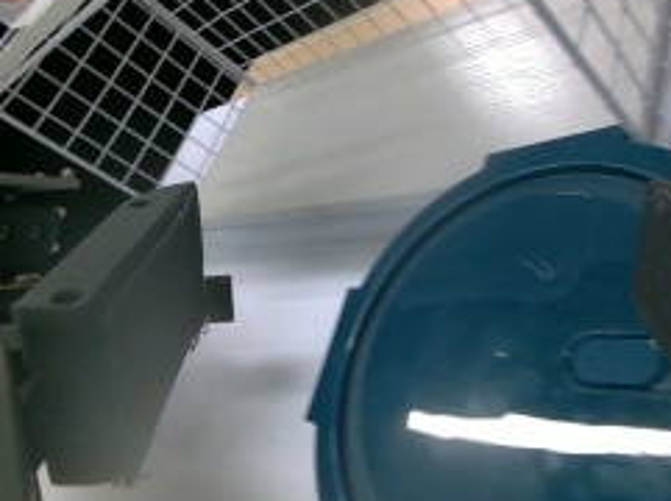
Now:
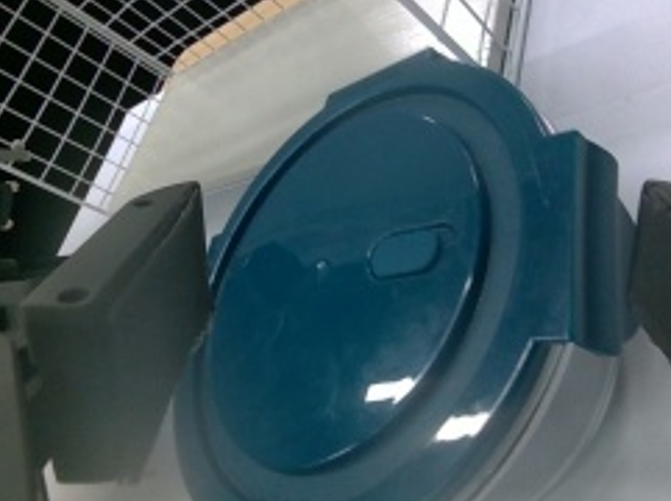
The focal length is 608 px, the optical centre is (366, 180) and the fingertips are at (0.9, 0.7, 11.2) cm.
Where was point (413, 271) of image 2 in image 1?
[630, 384]
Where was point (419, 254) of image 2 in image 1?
[636, 367]
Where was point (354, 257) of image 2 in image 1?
[547, 353]
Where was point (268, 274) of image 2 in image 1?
[429, 348]
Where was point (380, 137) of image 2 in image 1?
[563, 217]
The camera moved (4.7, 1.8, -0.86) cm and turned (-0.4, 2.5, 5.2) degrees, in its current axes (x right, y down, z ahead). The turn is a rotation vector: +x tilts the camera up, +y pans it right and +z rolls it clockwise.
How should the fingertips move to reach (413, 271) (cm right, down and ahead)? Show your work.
Match in image 1: (630, 384)
Lens distortion: small
Without the rotation = (630, 384) rotated by (0.4, -2.5, -5.2) degrees = (615, 353)
Parallax in x = 615 - 413 = 202 px
Pixels from centre = 615 - 366 = 249 px
Depth = (focal length * move right - pixels from centre * move ahead) / parallax = (608 * 4.7 - 249 * (-0.86)) / 202 = (2857.6 - (-214.14)) / 202 = 3071.74 / 202 = 15.2 cm
Right of the camera = (x - centre x) * depth / focal length = (413 - 366) * 15.2 / 608 = 1.2 cm
Down from the camera = (y - centre y) * depth / focal length = (271 - 180) * 15.2 / 608 = 2.3 cm
From the fingertips = (right, down, depth) - fingertips = (1.2, 2.3, 15.2) - (0.9, 0.7, 11.2) = (0.3, 1.6, 4.0) cm
Is that point where the fingertips would close? no
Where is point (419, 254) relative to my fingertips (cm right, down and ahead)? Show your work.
Match in image 1: (636, 367)
Lens distortion: small
Without the rotation = (636, 367) rotated by (0.4, -2.5, -5.2) degrees = (620, 335)
Parallax in x = 620 - 419 = 201 px
Pixels from centre = 620 - 366 = 254 px
Depth = (focal length * move right - pixels from centre * move ahead) / parallax = (608 * 4.7 - 254 * (-0.86)) / 201 = (2857.6 - (-218.44)) / 201 = 3076.04 / 201 = 15.3 cm
Right of the camera = (x - centre x) * depth / focal length = (419 - 366) * 15.3 / 608 = 1.3 cm
Down from the camera = (y - centre y) * depth / focal length = (254 - 180) * 15.3 / 608 = 1.9 cm
From the fingertips = (right, down, depth) - fingertips = (1.3, 1.9, 15.3) - (0.9, 0.7, 11.2) = (0.4, 1.2, 4.1) cm
Is that point where the fingertips would close? no
